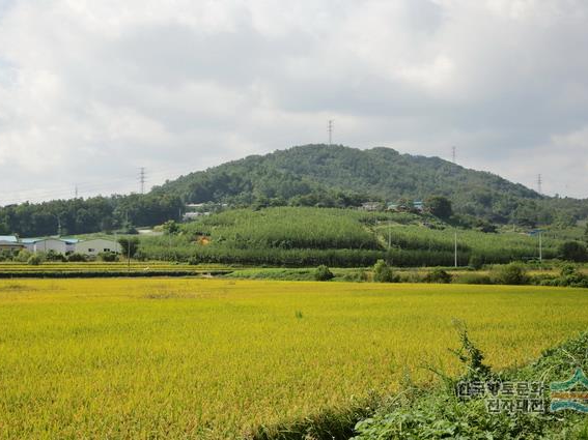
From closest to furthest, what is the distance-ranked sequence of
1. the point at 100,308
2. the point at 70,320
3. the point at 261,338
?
the point at 261,338 < the point at 70,320 < the point at 100,308

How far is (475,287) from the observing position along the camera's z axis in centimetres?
5002

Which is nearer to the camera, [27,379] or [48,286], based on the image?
[27,379]

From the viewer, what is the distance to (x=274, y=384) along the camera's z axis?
10873 mm

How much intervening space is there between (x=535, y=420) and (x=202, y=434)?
14.7ft

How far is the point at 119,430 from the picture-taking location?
833cm

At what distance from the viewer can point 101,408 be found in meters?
9.15

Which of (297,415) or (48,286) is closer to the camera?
(297,415)

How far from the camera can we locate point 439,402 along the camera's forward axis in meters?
7.66

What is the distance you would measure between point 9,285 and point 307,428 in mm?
43041

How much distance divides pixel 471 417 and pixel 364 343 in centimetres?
944

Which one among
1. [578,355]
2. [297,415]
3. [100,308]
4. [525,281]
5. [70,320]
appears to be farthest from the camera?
[525,281]

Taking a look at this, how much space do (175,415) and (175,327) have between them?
1027 cm

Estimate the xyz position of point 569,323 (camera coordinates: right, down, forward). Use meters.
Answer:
(11.32, 4.26, 22.73)

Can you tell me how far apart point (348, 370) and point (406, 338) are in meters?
5.41

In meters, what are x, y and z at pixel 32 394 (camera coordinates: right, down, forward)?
(-4.62, 3.10, 9.93)

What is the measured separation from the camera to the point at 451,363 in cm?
1338

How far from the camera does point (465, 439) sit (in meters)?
5.90

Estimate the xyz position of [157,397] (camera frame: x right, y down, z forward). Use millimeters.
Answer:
(-2393, 3104, 9792)

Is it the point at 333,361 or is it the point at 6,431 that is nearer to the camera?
the point at 6,431

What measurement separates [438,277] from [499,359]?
1883 inches

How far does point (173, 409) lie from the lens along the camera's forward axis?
916cm

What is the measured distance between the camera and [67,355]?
13.5 meters
